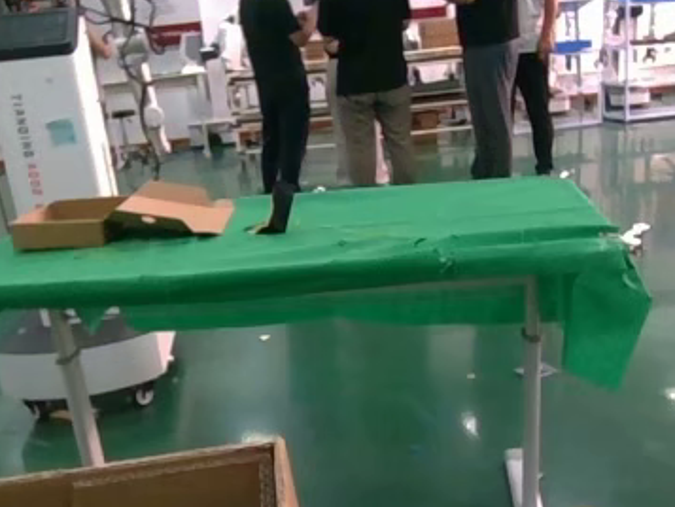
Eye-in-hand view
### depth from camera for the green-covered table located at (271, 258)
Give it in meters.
1.21

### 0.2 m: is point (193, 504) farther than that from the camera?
yes

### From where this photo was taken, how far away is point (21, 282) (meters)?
1.23

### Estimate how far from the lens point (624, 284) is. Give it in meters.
1.09

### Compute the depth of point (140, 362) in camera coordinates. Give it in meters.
2.23

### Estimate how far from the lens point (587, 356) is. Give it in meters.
1.16

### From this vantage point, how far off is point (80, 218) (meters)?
1.59

